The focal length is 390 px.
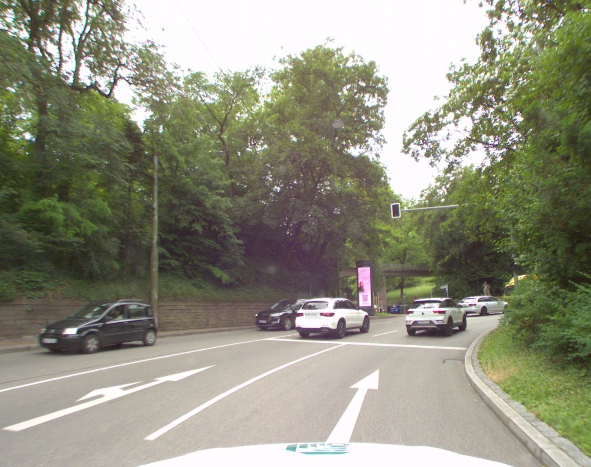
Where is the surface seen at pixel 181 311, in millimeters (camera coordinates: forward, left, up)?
(21823, 6406, -4374)

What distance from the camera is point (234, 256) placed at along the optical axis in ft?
84.8

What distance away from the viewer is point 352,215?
28.5 metres

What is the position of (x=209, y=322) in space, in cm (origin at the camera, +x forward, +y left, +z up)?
(2309, 515, -532)

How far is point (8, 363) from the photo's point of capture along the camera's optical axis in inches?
362

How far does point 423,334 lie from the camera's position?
1596cm

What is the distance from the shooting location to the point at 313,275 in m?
34.7

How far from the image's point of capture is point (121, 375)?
24.6 feet

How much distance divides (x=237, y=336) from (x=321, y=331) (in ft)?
13.6

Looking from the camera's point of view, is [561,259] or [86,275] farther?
[86,275]

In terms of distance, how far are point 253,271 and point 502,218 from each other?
71.6 ft

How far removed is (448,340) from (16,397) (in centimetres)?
1256

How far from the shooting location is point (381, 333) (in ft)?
55.9

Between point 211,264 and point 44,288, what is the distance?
34.5 feet

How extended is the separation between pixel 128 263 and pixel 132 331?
8307 millimetres

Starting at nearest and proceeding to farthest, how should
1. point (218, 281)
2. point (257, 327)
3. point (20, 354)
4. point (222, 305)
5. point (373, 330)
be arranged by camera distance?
point (20, 354), point (373, 330), point (257, 327), point (222, 305), point (218, 281)

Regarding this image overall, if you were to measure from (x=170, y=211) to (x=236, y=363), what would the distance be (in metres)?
17.4

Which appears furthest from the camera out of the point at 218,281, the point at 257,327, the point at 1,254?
the point at 218,281

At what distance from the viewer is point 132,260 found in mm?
20227

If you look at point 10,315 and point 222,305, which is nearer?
point 10,315

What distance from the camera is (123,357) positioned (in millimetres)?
10149

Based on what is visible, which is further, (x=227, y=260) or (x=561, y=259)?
(x=227, y=260)

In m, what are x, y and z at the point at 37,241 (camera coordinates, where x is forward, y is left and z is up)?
(16.72, 10.61, -0.44)
